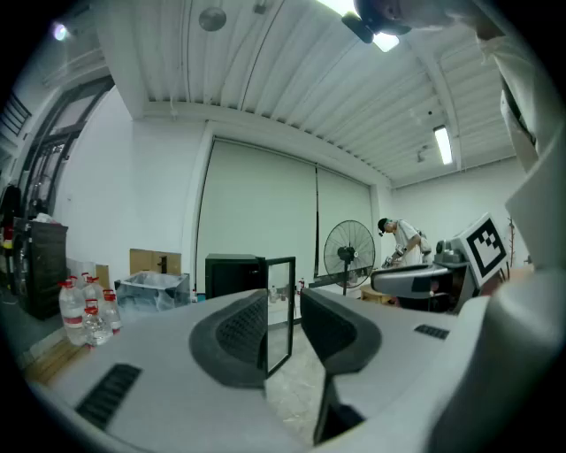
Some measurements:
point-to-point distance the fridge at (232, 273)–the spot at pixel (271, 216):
1.11 m
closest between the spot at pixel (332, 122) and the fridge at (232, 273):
the fridge at (232, 273)
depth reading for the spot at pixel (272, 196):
1.83 m
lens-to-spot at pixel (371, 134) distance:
1.71 m
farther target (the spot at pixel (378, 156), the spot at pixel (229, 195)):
the spot at pixel (378, 156)
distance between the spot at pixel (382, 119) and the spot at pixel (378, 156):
1.06 m
